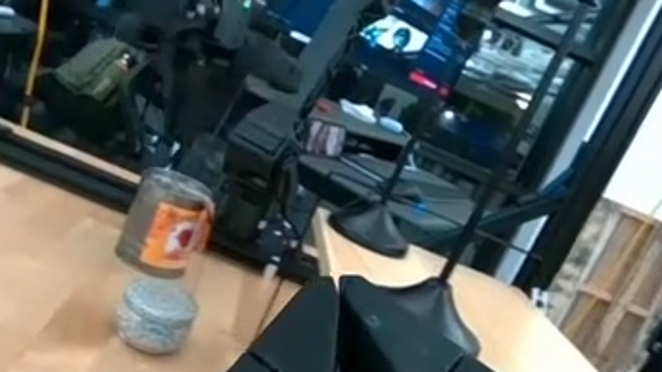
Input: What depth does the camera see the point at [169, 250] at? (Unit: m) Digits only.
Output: 0.617
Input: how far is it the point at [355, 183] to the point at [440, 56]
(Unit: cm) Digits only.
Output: 52.9
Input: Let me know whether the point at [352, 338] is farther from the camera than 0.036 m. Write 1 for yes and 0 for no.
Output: 1
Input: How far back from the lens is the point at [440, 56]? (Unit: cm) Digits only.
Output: 164.3
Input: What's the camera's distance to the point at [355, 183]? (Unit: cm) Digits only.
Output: 129.9
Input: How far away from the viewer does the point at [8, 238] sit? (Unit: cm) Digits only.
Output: 55.6
